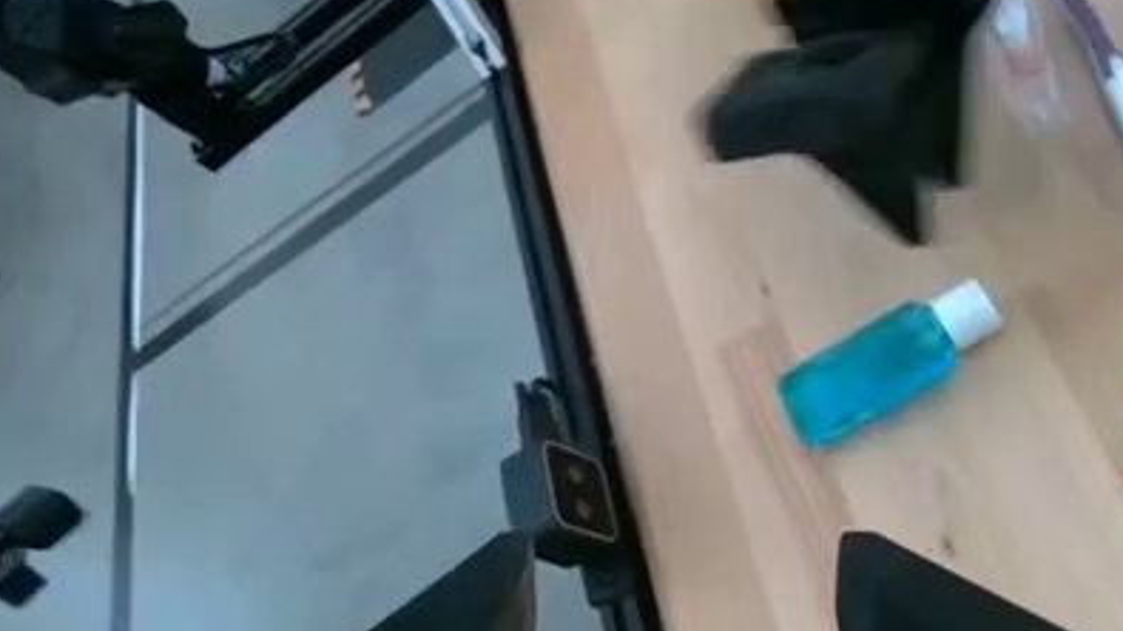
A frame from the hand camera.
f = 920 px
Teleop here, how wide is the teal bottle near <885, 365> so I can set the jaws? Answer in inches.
About 1.5 inches

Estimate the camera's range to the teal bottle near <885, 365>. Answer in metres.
About 0.372 metres

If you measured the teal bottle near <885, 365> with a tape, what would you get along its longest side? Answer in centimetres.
About 9.2 centimetres

